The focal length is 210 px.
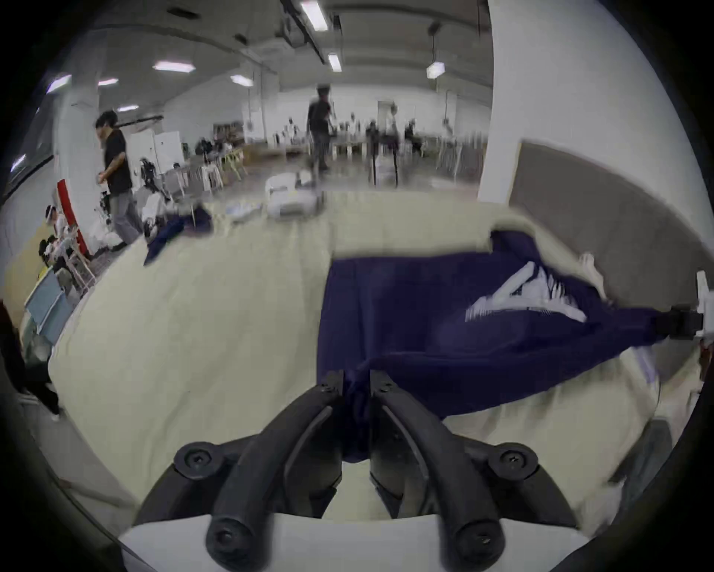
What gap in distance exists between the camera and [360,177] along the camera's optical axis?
118.75 inches

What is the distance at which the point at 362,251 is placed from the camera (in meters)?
0.442

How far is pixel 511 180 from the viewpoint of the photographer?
83.6 cm

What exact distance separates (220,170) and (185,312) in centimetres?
437.0

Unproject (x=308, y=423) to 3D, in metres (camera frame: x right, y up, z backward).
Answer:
(-0.018, -0.051, -0.068)

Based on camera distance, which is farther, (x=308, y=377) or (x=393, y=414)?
(x=308, y=377)

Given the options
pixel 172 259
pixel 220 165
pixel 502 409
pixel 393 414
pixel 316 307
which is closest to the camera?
pixel 393 414

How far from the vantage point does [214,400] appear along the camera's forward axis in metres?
0.203

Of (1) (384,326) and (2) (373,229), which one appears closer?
(1) (384,326)

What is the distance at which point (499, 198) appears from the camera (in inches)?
34.12

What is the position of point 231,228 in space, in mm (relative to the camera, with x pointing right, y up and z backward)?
(-388, 181, -562)

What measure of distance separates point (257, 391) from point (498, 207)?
3.347 feet

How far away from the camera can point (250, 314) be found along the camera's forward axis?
1.022 ft

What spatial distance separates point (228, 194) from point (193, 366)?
3.381m

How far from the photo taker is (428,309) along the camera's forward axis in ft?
0.932

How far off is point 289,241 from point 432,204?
51.3 centimetres

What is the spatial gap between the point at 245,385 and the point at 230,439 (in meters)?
0.073

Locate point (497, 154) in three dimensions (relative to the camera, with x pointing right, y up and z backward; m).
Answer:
(0.916, 0.864, -1.002)

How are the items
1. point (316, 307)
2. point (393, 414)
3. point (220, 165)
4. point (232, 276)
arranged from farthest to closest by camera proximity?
point (220, 165) → point (232, 276) → point (316, 307) → point (393, 414)

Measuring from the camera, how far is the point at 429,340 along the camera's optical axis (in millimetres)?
245

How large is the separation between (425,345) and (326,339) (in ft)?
0.406

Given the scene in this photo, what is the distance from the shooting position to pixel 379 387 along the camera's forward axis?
9.0 centimetres

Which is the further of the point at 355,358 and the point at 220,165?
the point at 220,165
